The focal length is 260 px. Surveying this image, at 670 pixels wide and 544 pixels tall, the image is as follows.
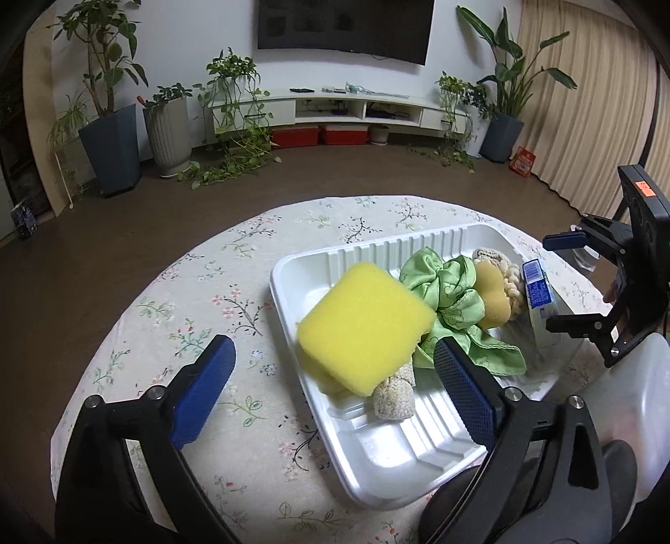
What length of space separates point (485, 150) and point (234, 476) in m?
2.780

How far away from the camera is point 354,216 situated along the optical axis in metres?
0.311

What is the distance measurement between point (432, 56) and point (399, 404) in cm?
244.9

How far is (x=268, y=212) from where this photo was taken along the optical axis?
30.1cm

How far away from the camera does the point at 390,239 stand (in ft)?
0.783

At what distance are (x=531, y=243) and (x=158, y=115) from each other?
163.6 cm

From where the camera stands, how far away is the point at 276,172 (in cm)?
138.5

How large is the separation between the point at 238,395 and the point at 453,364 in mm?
137

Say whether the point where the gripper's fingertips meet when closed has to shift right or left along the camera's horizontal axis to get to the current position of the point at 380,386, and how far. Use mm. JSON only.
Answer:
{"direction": "right", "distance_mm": 30}

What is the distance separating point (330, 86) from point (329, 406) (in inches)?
79.46

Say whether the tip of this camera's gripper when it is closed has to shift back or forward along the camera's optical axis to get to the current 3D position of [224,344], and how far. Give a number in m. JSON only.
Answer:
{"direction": "back", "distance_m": 0.035}

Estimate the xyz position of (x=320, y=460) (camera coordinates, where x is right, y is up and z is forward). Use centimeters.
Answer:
(-0.8, -11.9, 12.6)

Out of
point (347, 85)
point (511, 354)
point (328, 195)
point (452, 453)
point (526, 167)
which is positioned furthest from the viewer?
point (526, 167)

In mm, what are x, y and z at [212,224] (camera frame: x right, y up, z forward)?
(-520, 183, 1027)

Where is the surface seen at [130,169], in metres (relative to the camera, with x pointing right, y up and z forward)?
(-1.274, 0.615, 1.173)

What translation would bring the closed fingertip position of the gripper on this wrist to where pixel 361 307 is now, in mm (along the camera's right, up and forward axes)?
(16, 13, 9)

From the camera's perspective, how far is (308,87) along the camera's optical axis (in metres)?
1.531

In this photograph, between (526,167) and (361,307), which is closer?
(361,307)

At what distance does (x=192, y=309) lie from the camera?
7.67 inches

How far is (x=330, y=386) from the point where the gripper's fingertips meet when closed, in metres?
0.036

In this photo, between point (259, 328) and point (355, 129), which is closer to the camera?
point (259, 328)

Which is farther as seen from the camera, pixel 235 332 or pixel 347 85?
pixel 347 85

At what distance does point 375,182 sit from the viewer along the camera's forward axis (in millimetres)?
1377

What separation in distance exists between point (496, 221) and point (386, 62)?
6.322 feet

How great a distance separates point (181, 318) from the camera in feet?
0.612

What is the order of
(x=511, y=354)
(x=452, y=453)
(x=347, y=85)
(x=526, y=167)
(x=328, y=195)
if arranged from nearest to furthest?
(x=452, y=453) → (x=511, y=354) → (x=328, y=195) → (x=347, y=85) → (x=526, y=167)

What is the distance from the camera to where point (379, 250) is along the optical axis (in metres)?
0.235
